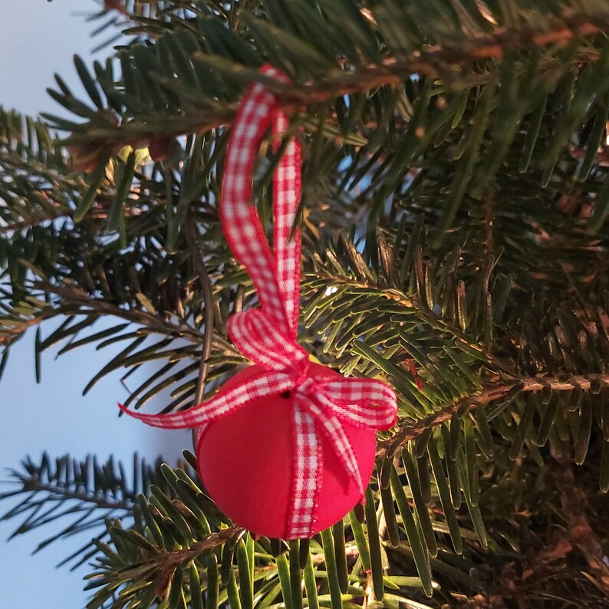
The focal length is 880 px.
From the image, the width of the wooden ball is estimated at 40 millimeters.
